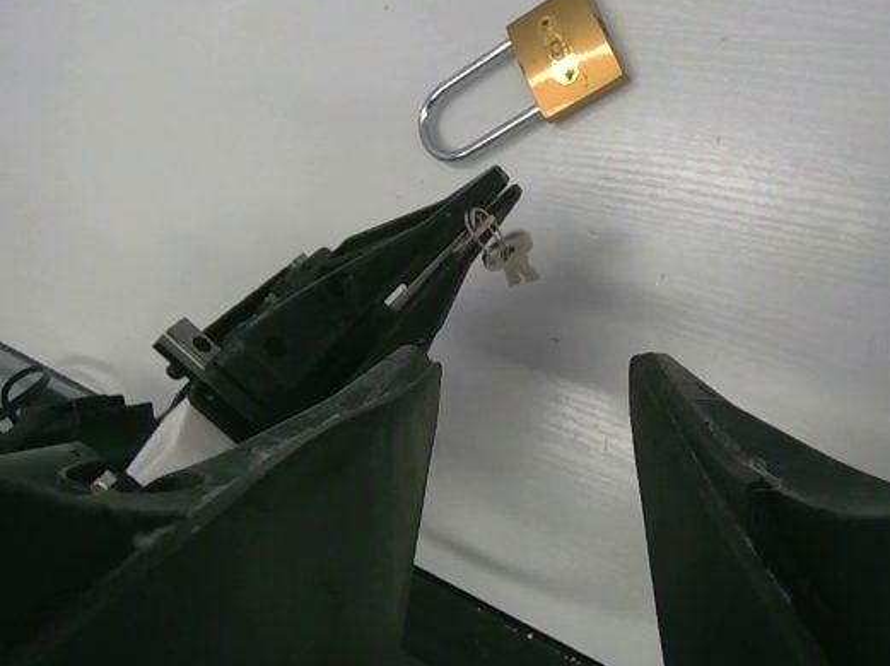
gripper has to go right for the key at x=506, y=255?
no
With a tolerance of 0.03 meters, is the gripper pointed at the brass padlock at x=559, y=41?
no
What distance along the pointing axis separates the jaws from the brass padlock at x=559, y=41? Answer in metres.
~0.218 meters
